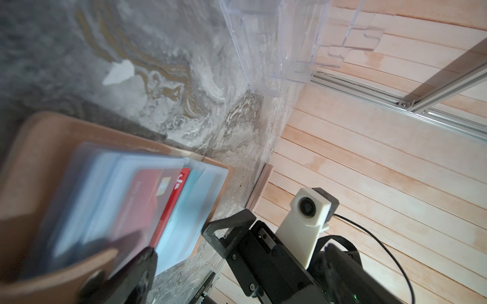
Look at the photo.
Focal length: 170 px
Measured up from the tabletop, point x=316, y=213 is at 11.6 cm.
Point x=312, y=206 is 11.1 cm above the tabletop.
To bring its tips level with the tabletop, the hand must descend 6.4 cm.
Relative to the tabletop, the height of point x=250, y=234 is 6.1 cm.
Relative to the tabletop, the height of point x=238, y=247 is 5.5 cm.
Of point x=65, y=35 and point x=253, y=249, point x=65, y=35 is lower.
